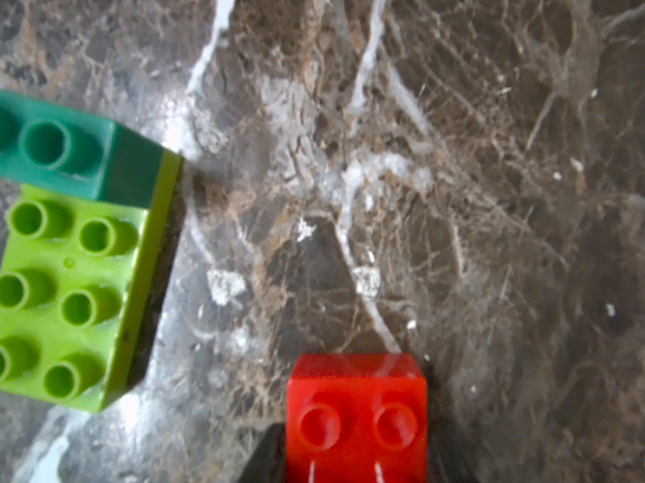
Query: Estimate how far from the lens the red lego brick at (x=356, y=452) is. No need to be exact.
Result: 3 in
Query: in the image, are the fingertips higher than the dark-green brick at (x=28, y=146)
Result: no
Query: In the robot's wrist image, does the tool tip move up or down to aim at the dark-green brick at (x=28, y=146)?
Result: up
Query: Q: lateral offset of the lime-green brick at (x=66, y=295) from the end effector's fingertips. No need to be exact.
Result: left by 3 in
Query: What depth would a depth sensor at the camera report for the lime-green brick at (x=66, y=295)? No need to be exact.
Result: 3 in
